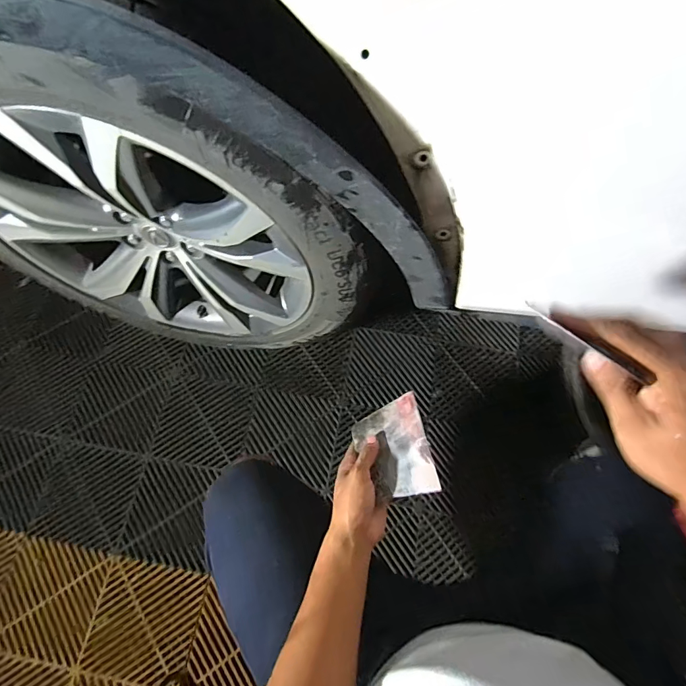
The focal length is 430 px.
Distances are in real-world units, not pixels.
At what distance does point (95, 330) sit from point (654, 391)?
3.668ft

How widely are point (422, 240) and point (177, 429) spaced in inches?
29.33

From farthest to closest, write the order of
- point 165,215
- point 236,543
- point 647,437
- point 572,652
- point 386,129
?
point 165,215 > point 236,543 > point 572,652 > point 386,129 > point 647,437

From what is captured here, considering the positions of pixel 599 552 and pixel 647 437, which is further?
pixel 599 552

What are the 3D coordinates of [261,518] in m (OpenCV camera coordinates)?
(-0.109, 0.237, 0.581)

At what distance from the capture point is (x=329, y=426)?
992 millimetres

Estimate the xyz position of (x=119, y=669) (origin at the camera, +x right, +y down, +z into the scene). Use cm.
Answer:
(-40.9, 59.9, 78.6)

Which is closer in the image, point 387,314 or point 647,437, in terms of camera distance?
point 647,437

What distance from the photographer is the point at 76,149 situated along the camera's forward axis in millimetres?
533

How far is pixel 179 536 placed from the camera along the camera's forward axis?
0.881 metres

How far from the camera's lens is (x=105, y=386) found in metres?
1.004

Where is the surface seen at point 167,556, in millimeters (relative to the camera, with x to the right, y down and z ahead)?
(-354, 430, 866)

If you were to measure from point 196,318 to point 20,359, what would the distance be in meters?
0.502

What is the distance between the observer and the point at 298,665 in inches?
17.09

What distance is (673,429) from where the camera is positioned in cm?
30.4

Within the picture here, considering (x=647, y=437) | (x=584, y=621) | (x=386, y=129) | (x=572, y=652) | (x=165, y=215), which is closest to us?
(x=647, y=437)

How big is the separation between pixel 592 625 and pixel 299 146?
3.334 feet

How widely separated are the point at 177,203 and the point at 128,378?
1.732ft

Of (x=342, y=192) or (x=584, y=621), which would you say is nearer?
(x=342, y=192)

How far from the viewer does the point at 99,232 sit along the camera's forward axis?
72.7 cm

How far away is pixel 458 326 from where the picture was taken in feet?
3.572

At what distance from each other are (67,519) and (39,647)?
0.223 meters

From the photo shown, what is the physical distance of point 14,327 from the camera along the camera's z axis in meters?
1.101
